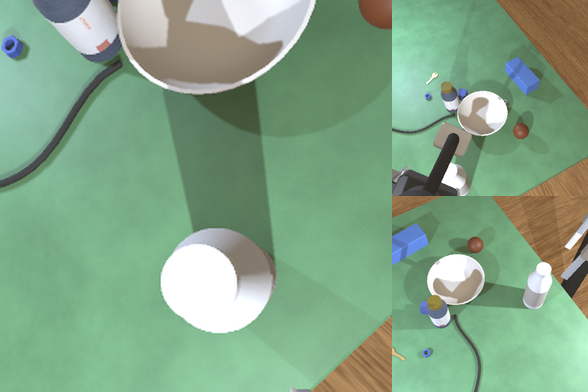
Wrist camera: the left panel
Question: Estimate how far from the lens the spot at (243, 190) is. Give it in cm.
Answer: 32.9 cm

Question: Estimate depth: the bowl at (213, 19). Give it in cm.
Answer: 35.0 cm

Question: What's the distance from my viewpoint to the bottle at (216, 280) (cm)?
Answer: 17.1 cm

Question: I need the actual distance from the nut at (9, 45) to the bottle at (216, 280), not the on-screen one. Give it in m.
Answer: 0.328 m

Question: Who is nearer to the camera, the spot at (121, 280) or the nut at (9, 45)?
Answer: the spot at (121, 280)

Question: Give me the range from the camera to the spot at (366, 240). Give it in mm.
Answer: 308 mm

